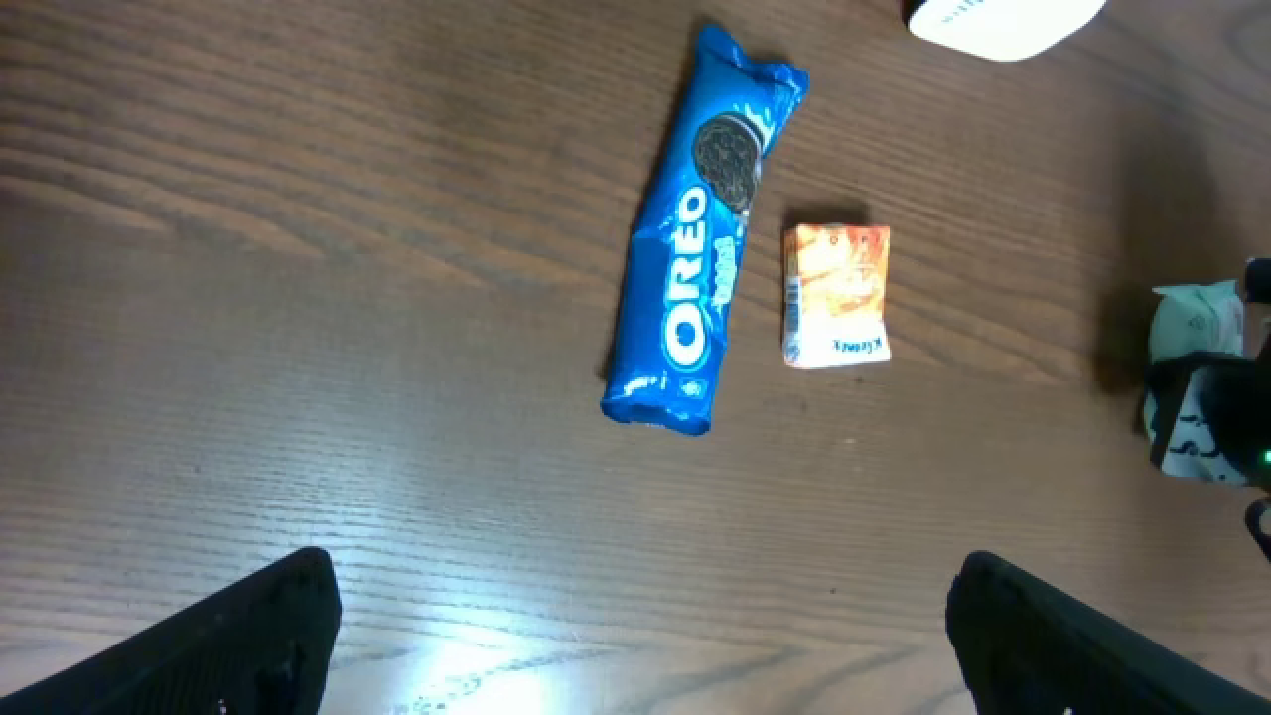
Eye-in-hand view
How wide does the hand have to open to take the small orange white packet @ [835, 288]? 5.1 cm
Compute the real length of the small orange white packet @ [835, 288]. 7.2 cm
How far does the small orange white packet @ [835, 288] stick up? 3.2 cm
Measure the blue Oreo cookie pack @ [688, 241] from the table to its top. 3.4 cm
